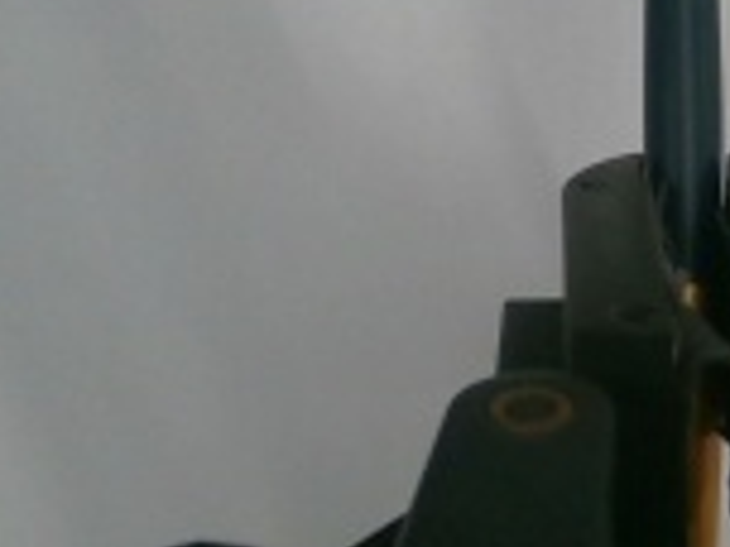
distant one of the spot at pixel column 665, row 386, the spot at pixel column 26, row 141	the spot at pixel column 26, row 141
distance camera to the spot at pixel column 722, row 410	87 mm
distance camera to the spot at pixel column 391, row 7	175 mm
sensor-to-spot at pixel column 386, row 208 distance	173 mm
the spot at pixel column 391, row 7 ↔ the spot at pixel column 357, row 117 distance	19 mm
